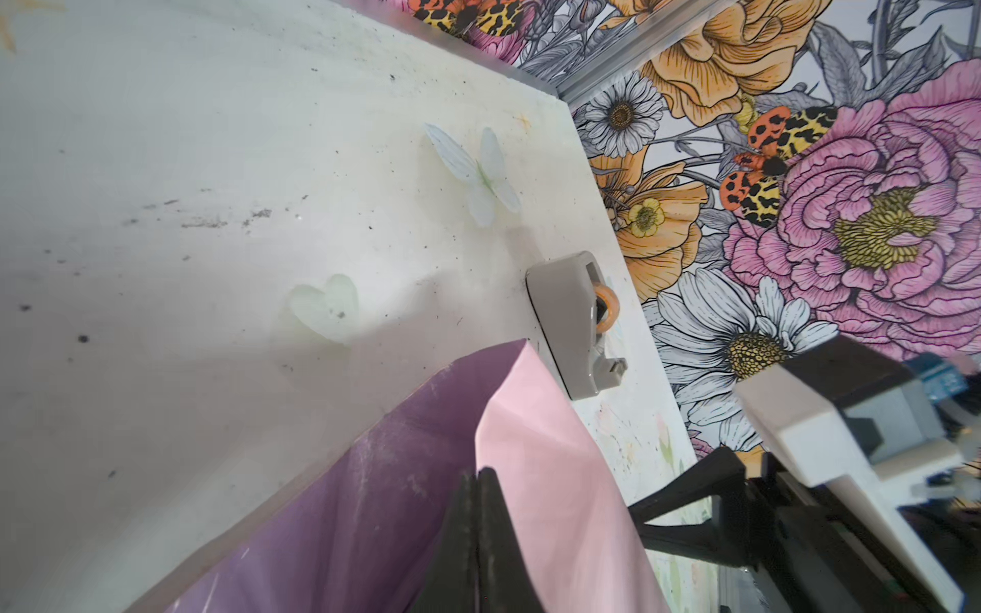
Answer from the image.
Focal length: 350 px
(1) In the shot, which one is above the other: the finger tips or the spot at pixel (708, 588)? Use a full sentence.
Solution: In the shot, the finger tips are above the spot at pixel (708, 588).
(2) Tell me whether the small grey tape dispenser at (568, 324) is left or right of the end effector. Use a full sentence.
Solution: For alignment with the small grey tape dispenser at (568, 324), the direction of travel is right.
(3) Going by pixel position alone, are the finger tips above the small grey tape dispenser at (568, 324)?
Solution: No.
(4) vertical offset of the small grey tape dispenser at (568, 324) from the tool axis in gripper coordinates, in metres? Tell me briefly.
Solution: It's 0.065 m down.
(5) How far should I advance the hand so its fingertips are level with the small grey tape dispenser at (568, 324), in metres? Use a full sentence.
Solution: The remaining forward travel before the fingers are even with the small grey tape dispenser at (568, 324) is 0.191 m.
